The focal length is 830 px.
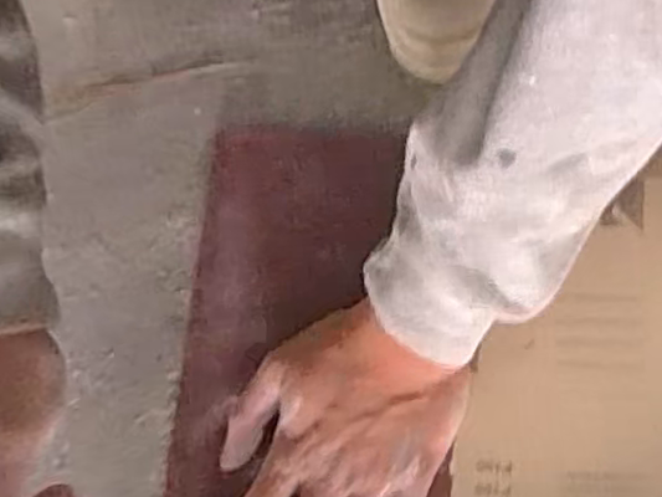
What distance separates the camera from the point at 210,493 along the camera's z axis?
0.406 m

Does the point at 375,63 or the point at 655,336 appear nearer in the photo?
the point at 655,336

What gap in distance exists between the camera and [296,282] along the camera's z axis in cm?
44.1

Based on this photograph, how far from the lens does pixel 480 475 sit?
38.8 centimetres

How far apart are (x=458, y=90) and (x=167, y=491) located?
9.72 inches

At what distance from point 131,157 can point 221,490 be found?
0.188 m

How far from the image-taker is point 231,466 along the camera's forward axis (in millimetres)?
405

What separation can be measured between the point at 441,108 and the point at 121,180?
23.4cm

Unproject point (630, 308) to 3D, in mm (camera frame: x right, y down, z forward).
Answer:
(150, 30, 395)

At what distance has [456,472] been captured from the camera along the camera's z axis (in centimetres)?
39.0

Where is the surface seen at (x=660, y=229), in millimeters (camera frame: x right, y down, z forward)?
(168, -10, 404)

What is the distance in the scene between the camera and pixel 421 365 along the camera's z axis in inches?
14.80

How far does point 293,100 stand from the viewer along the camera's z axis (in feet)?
1.554

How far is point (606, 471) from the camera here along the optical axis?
37.6 cm

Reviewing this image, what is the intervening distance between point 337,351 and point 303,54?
0.185m

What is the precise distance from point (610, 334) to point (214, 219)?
21.7 centimetres

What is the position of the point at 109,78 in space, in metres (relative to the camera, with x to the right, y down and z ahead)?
(-0.119, -0.092, 0.492)

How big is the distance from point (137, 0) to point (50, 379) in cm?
28.5

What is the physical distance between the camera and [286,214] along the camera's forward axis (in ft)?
1.491
